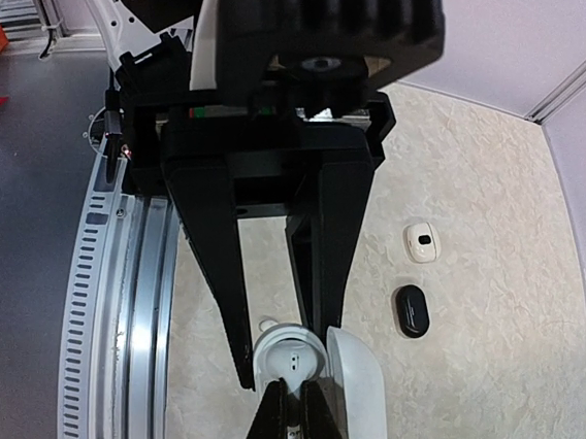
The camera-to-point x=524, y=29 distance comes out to 467mm.
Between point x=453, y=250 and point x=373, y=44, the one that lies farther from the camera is point x=453, y=250.
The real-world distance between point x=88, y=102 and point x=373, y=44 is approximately 522mm.
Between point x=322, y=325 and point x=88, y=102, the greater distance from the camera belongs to point x=88, y=102.
